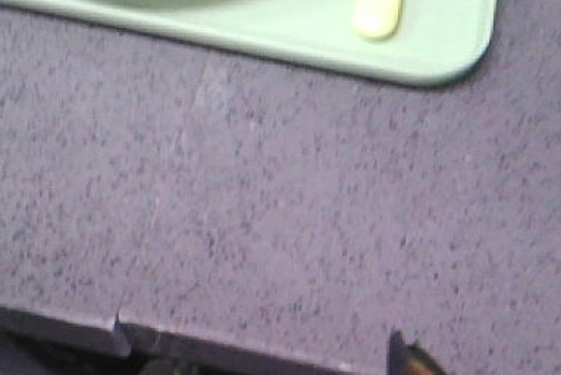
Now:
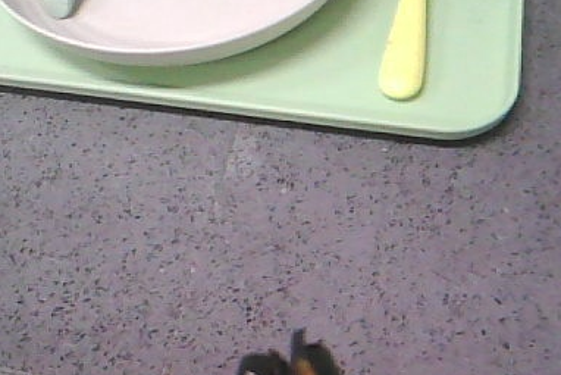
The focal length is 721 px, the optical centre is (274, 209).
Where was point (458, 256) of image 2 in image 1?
[418, 201]
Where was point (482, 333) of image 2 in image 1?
[434, 276]
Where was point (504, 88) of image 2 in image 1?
[476, 35]
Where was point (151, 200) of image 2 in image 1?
[118, 127]
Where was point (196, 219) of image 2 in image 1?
[162, 149]
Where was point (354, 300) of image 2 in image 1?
[315, 239]
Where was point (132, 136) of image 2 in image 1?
[100, 58]
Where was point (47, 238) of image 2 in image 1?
[10, 160]
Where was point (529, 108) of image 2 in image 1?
[499, 55]
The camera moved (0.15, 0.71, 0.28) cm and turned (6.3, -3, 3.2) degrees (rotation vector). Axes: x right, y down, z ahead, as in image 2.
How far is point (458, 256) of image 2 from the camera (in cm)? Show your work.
Match in image 1: (418, 201)
Lens distortion: small
Corrected for the turn = (418, 201) rotated by (-6.3, 3, -3.2) degrees = (460, 272)
Shift in y = 272 − 256 = 16 px
Pixels from centre = 272 − 209 = 63 px
Depth = (focal length × move down − pixels from centre × move ahead) ÷ shift = (721 × 0.71 − 63 × 0.28) ÷ 16 = (511.91 − 17.64) ÷ 16 = 494.27 ÷ 16 = 30.9 cm
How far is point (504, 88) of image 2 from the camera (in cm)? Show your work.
Match in image 1: (476, 35)
Lens distortion: small
Corrected for the turn = (476, 35) rotated by (-6.3, 3, -3.2) degrees = (505, 103)
Shift in y = 103 − 88 = 15 px
Pixels from centre = 103 − 209 = -106 px
Depth = (focal length × move down − pixels from centre × move ahead) ÷ shift = (721 × 0.71 − (-106) × 0.28) ÷ 15 = (511.91 − (-29.68)) ÷ 15 = 541.59 ÷ 15 = 36.1 cm
